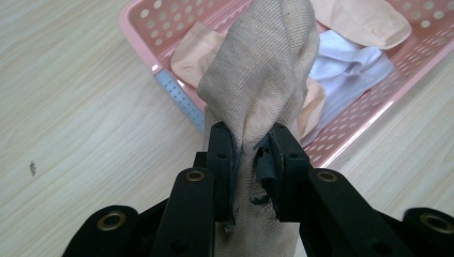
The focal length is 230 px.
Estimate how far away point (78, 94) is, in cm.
27.0
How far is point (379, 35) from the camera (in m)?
0.286
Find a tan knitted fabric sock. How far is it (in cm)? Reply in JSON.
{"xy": [251, 89], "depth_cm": 9.6}
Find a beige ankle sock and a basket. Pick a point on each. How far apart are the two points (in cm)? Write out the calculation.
Beige ankle sock: at (364, 19), depth ≈ 29.0 cm
Basket: at (156, 20), depth ≈ 23.1 cm
Offset in the image plane ≈ 24.4 cm
Depth offset = 29.0 − 23.1 = 5.9 cm
Distance = √(offset in the image plane² + depth offset²) = √(24.4² + 5.9²) = 25.1 cm
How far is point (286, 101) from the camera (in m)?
0.099
